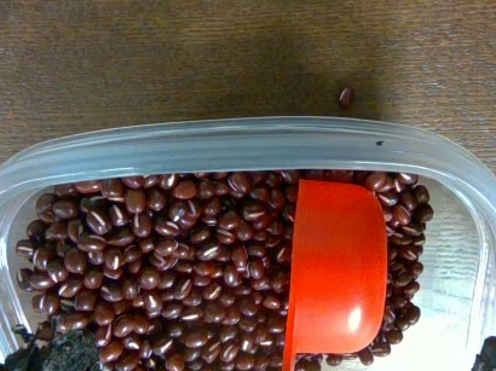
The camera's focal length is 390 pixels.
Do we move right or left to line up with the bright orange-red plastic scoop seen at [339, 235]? That's right.
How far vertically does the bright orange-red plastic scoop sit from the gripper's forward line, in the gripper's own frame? Approximately 1.7 cm up.
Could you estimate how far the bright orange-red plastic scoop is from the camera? It's 11.4 cm away.
